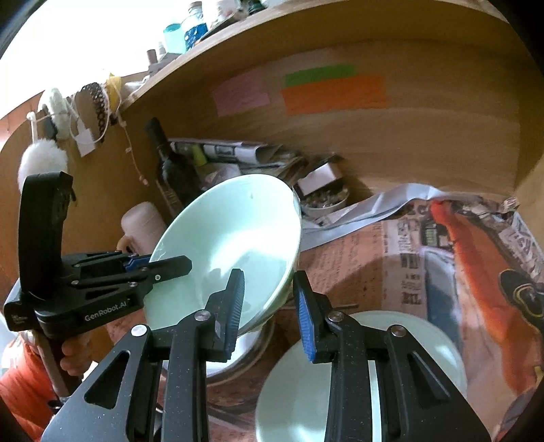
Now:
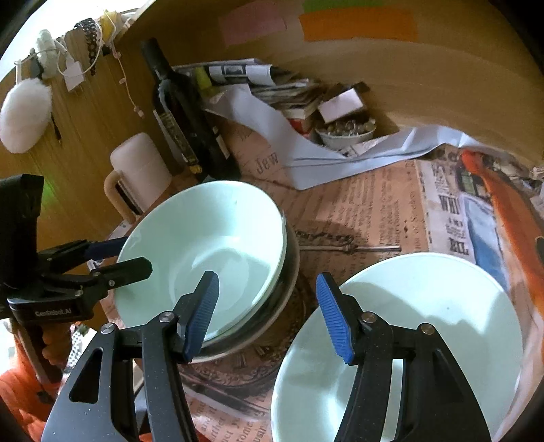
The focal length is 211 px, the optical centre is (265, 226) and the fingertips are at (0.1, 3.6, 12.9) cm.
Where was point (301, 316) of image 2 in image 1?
[278, 358]
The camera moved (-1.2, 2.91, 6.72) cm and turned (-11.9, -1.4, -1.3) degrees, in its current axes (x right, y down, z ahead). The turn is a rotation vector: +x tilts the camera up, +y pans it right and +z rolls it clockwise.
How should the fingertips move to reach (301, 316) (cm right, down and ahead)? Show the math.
In image 1: (278, 358)
Lens distortion: noticeable, but triangulation still works here
Corrected for the turn = (278, 358) rotated by (11.9, 1.4, 1.3) degrees = (279, 304)
Shift in x = 279 − 301 = -22 px
Pixels from centre = 279 − 265 = 14 px
Depth = (focal length × move right − pixels from centre × move ahead) / shift = (211 × (-1.2) − 14 × 6.72) / (-22) = (-253.2 − 94.08) / (-22) = -347.28 / (-22) = 15.8 cm
Right of the camera ≈ 2.9 cm
Down from the camera ≈ 7.3 cm
Offset = (right, down, depth) − fingertips = (2.9, 7.3, 15.8) − (0.1, 3.6, 12.9) = (2.8, 3.7, 2.9) cm
Would the fingertips close on that exact spot? no
